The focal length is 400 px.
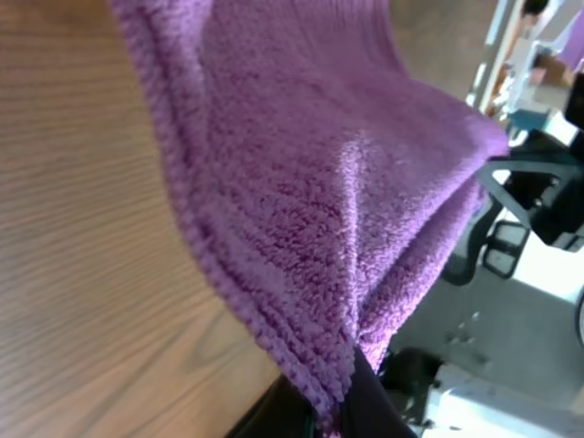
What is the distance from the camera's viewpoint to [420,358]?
0.505 metres

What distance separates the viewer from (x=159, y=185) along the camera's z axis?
0.688 feet

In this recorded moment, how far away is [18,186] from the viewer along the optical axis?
0.152m

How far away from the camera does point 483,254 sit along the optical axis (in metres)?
1.765

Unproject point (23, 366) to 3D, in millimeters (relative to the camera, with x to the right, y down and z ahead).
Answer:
(-118, 65, 183)

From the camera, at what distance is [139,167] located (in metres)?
0.195

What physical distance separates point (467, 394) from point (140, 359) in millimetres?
395

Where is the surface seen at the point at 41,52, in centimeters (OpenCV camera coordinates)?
(-8.5, -5.7, 14.2)

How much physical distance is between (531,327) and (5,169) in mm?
3292

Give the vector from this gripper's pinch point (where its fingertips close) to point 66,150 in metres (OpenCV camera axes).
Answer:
(-0.095, -0.061, 0.067)

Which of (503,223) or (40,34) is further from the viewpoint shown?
(503,223)

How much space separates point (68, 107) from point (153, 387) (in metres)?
0.196

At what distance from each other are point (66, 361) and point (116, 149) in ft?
0.355

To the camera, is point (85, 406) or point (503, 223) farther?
point (503, 223)

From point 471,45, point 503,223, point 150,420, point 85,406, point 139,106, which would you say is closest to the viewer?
point 139,106

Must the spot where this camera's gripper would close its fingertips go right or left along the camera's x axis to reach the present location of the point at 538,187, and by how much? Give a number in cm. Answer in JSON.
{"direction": "right", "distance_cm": 19.4}

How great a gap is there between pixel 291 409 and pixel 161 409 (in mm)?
270

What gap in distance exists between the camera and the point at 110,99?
6.63 inches

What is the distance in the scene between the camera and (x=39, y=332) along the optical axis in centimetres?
18.3

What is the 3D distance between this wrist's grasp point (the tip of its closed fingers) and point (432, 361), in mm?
470

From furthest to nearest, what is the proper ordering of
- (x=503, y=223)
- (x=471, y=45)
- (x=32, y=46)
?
(x=503, y=223) > (x=471, y=45) > (x=32, y=46)

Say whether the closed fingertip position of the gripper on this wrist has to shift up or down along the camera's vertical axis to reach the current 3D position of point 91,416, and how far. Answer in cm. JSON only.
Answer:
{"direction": "down", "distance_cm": 7.9}

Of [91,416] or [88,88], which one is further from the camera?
[91,416]

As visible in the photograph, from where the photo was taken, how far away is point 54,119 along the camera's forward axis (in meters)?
0.154

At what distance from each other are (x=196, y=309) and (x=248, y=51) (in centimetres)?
17.6

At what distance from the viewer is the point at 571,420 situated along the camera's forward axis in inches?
16.55

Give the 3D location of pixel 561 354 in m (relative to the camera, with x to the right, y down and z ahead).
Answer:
(1.924, 0.970, 2.645)
